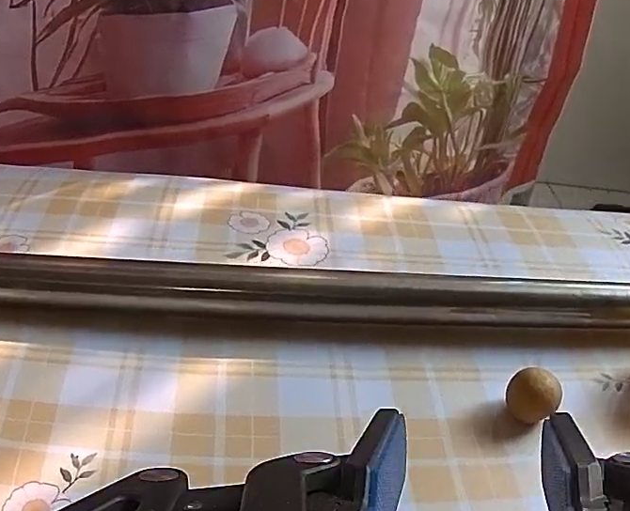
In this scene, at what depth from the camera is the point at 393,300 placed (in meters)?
0.367

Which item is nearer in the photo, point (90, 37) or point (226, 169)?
point (90, 37)

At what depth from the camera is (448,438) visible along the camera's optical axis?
0.318 metres

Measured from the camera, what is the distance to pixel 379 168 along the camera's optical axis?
91.1cm

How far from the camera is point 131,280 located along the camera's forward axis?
0.355 m

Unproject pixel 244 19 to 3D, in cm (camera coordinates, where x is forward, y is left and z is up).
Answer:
(65.5, 7.4, 22.6)

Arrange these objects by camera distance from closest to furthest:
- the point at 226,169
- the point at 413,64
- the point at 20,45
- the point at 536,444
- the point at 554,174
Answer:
1. the point at 536,444
2. the point at 20,45
3. the point at 226,169
4. the point at 413,64
5. the point at 554,174

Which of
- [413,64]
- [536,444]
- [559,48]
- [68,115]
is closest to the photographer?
[536,444]

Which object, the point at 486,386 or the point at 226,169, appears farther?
the point at 226,169

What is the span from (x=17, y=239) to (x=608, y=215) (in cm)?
44.1

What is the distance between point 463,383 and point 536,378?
4.1 cm

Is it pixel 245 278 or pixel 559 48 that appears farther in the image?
pixel 559 48

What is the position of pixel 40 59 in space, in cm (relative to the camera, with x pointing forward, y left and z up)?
(55.7, 24.1, 16.3)

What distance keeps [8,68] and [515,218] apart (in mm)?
434

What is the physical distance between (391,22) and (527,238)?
40.9cm

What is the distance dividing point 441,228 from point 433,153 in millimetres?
500

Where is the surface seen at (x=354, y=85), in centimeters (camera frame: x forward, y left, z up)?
(80.9, -4.3, 19.8)

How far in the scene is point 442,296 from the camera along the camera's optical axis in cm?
37.0

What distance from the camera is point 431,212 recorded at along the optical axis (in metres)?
0.495

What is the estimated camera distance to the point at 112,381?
32.7 cm

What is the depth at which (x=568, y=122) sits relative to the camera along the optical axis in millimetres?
1461

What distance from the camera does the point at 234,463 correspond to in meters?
0.296

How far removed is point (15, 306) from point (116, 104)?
314 mm
